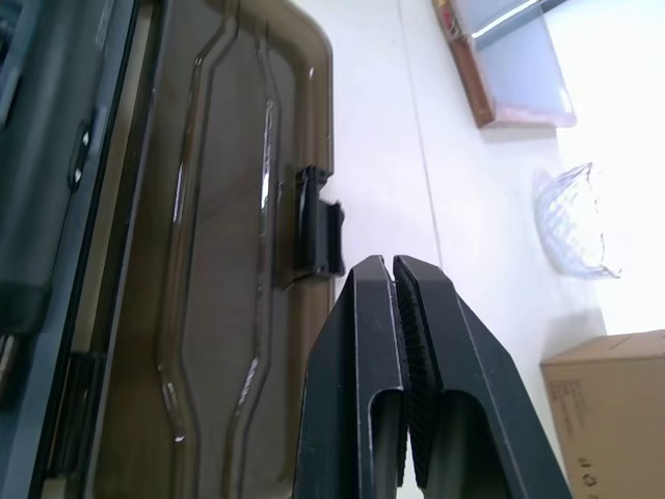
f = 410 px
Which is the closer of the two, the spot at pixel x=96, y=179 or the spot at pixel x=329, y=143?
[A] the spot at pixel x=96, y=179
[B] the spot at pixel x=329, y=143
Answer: [A]
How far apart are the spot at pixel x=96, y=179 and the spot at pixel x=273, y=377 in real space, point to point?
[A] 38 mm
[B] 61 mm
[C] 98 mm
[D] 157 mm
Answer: [C]
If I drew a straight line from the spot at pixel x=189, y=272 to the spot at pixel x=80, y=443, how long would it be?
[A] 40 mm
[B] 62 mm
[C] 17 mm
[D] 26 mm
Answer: [B]
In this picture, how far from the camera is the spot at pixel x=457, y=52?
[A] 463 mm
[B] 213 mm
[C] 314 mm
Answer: [A]
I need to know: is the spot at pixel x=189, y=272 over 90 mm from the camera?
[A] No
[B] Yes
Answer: [B]
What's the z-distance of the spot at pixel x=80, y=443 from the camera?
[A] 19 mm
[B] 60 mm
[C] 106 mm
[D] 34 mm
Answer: [C]
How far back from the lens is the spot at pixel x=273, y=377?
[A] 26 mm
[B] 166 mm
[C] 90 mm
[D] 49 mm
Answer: [B]
